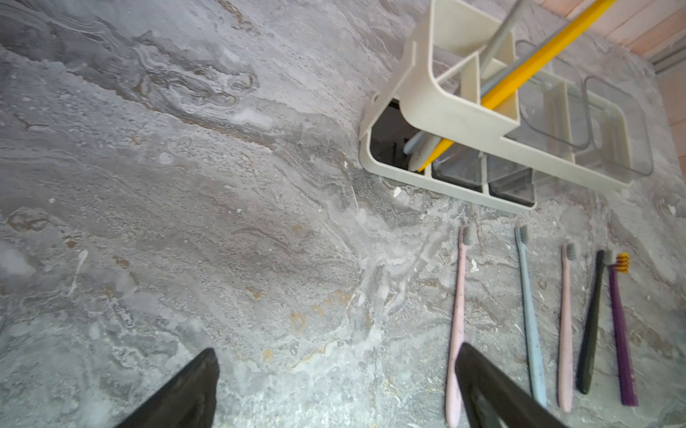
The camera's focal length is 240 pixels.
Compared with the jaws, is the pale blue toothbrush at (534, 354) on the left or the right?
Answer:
right
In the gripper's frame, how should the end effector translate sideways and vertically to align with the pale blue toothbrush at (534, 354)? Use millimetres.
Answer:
216 millimetres to the right / 153 millimetres down
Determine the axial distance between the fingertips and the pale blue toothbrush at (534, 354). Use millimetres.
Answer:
about 108 millimetres
